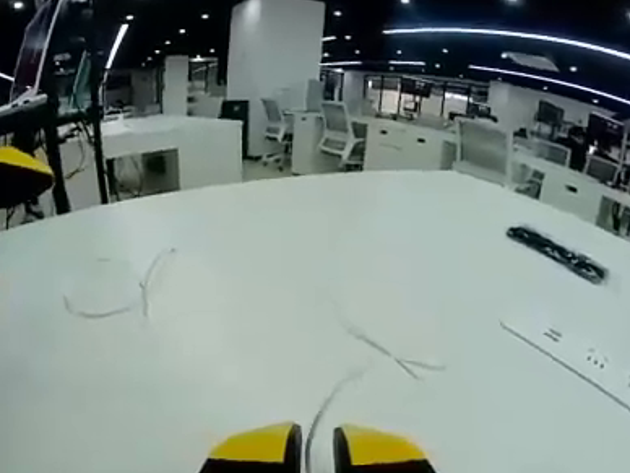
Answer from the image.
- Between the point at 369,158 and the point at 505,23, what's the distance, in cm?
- About 314.3 cm apart.
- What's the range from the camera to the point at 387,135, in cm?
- Close to 270.0 cm.
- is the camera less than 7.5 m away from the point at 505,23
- Yes.
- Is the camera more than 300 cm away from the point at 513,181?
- No.
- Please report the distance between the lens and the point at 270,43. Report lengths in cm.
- It's roughly 402.3 cm from the lens.
